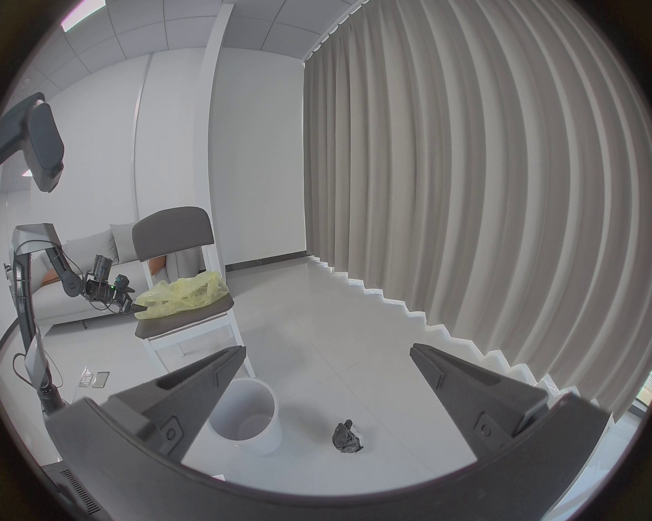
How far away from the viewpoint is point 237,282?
1.781 meters

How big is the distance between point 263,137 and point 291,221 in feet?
3.717

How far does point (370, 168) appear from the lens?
1.212m

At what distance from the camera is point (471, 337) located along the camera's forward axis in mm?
835

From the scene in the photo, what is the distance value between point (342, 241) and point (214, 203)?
1.511 m

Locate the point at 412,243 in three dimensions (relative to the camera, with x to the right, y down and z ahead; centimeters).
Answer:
(59.9, -12.4, 114.1)

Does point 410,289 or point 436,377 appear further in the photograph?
point 410,289

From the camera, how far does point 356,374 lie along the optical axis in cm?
76.6

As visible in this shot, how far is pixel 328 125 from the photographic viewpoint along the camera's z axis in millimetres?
1547

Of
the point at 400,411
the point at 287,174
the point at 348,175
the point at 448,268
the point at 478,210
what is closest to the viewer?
the point at 400,411

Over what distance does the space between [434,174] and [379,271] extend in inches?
33.96

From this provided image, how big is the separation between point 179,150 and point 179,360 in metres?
1.426

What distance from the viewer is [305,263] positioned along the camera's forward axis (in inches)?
91.94

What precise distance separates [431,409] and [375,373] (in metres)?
0.316

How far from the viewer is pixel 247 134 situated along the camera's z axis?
1.712m

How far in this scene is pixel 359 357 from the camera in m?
0.870

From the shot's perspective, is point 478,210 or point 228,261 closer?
point 478,210

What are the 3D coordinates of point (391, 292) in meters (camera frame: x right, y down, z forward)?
(0.524, 0.244, 1.333)

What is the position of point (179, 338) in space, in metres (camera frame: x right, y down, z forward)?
(-0.519, 0.273, 0.480)

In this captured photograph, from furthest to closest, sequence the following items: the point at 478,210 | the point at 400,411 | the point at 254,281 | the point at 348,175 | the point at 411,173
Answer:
the point at 254,281 → the point at 348,175 → the point at 411,173 → the point at 478,210 → the point at 400,411

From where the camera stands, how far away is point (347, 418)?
55.5 centimetres

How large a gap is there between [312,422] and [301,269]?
1671 mm

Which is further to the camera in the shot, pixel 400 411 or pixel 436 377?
pixel 400 411
